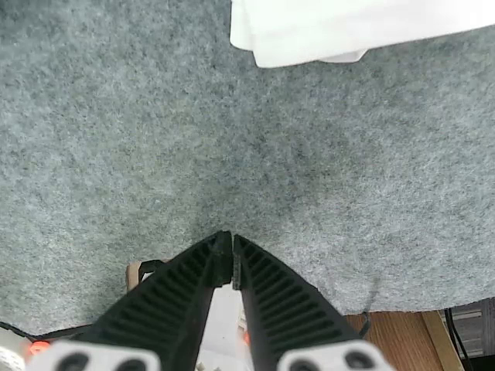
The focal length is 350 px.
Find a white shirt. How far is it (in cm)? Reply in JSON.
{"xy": [348, 26], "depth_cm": 12.7}
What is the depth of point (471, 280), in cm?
22.6
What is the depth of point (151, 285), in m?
0.10
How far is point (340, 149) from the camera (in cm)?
18.3
